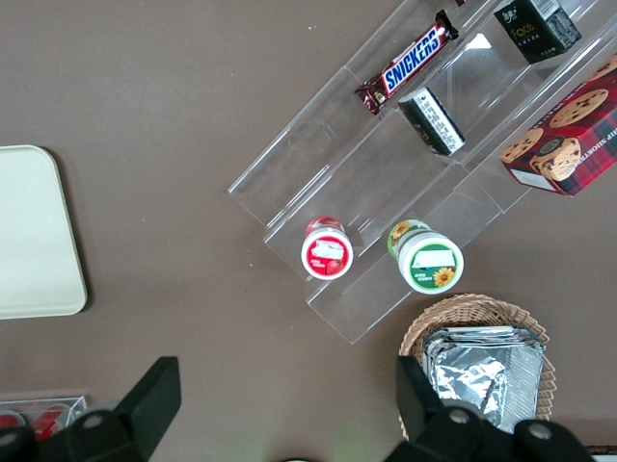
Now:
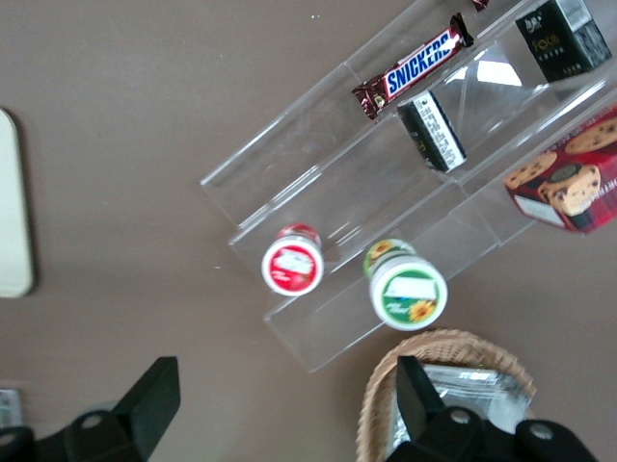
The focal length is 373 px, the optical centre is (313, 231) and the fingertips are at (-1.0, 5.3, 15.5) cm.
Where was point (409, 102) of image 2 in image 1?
[409, 99]
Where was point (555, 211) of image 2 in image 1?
[546, 179]
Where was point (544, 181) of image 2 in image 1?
[534, 155]
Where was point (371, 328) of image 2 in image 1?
[401, 298]
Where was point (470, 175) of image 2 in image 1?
[471, 156]
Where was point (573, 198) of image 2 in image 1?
[559, 167]
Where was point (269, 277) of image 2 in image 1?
[308, 266]
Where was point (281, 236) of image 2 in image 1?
[311, 229]
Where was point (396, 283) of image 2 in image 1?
[420, 256]
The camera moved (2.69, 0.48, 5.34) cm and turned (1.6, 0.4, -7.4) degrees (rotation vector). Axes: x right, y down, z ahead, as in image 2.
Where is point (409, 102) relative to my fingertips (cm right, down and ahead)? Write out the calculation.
In image 1: (409, 99)
Lens distortion: small
Without the rotation = (409, 99) rotated by (-1.6, -0.4, 7.4) degrees = (421, 124)
Disparity in y = 124 − 102 = 22 px
Pixels from centre = 124 − 231 = -107 px
Depth = (focal length × move down − pixels from centre × move ahead) / disparity = (373 × 0.48 − (-107) × 5.34) / 22 = (179.04 − (-571.38)) / 22 = 750.42 / 22 = 34.1 cm
Right of the camera ≈ 8.9 cm
Down from the camera ≈ -11.9 cm
From the fingertips = (right, down, depth) − fingertips = (8.9, -11.9, 34.1) − (-1.0, 5.3, 15.5) = (9.9, -17.2, 18.6) cm
Between the fingers? no
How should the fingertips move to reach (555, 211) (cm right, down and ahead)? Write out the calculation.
In image 1: (546, 179)
Lens distortion: small
Without the rotation = (546, 179) rotated by (-1.6, -0.4, 7.4) degrees = (546, 220)
Disparity in x = 546 − 555 = -9 px, too small to triangulate
Depth ≈ 27.2 cm
Right of the camera ≈ 17.9 cm
Down from the camera ≈ -1.5 cm
From the fingertips = (right, down, depth) − fingertips = (17.9, -1.5, 27.2) − (-1.0, 5.3, 15.5) = (18.9, -6.8, 11.7) cm
Between the fingers? no
